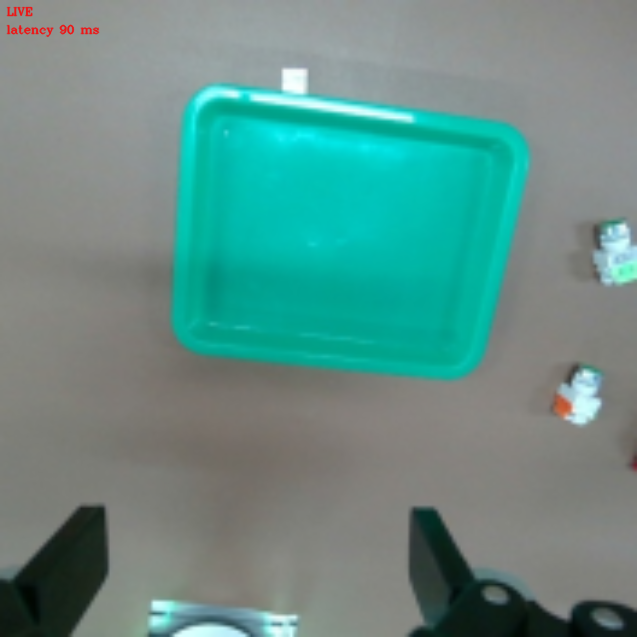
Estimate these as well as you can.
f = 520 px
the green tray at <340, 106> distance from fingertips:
41.0 cm.
